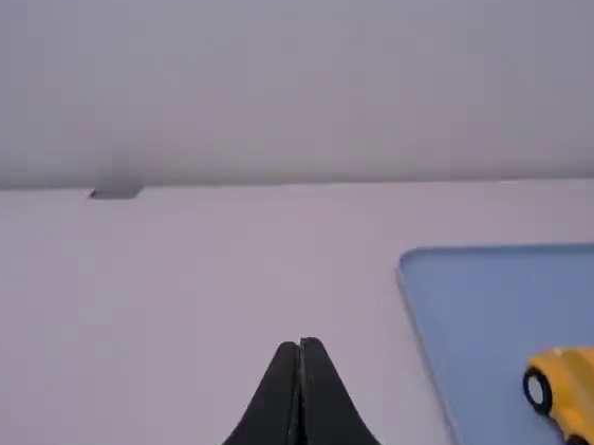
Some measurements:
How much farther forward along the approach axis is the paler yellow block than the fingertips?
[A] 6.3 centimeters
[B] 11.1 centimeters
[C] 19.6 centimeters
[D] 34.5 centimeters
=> B
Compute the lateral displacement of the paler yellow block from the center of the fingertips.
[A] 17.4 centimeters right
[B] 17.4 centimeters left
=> A
